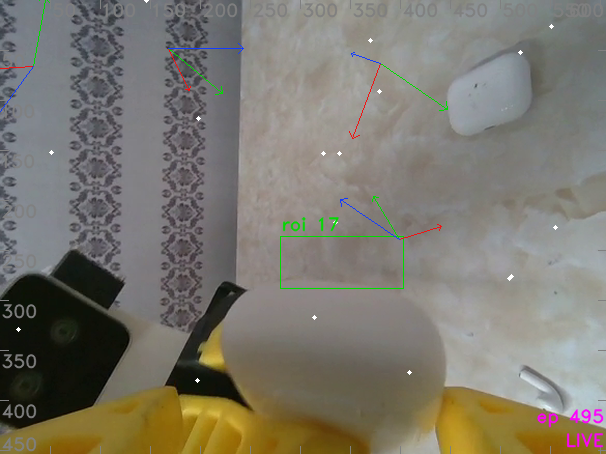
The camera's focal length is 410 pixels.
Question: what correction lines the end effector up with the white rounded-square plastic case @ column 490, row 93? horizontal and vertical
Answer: right: 5.0 inches, up: 2.0 inches

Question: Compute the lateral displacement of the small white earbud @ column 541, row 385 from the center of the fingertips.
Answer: right: 6.1 inches

